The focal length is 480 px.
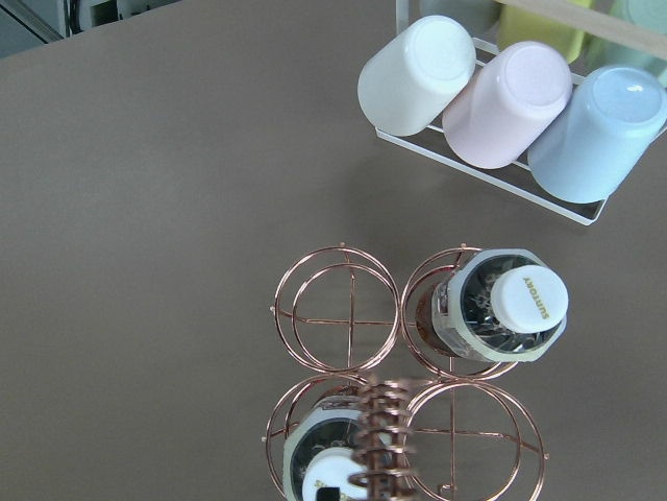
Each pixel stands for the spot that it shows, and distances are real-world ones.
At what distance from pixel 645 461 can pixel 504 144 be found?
0.309 meters

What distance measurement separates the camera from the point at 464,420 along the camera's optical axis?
44.7cm

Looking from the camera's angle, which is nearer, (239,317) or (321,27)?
(239,317)

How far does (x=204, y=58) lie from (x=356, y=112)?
0.629 ft

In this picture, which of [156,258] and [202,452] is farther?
[156,258]

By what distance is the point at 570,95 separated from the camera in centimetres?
31.0

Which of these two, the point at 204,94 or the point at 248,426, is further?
the point at 204,94

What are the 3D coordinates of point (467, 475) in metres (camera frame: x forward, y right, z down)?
(0.438, 0.121, 0.201)

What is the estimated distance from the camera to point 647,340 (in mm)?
436

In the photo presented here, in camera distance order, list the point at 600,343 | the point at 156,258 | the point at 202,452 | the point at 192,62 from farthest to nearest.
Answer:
the point at 192,62, the point at 156,258, the point at 202,452, the point at 600,343

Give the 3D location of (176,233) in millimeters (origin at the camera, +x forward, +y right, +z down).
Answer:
(522, -169, -22)

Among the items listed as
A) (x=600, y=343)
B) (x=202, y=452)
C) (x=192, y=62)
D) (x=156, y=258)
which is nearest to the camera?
(x=600, y=343)

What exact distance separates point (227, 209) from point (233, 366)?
16.5 centimetres

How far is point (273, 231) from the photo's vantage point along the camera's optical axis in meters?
0.507

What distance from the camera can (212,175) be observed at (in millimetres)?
528

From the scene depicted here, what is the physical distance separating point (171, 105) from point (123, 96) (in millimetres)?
63

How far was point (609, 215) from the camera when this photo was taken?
0.459m

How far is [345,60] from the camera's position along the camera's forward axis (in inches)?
20.86

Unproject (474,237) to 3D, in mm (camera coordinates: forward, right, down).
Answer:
(475, 138, -16)

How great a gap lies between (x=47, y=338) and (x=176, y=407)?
167mm

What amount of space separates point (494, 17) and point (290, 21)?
0.254 meters

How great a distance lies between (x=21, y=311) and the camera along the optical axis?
53.2cm

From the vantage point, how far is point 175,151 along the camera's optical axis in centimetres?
54.0
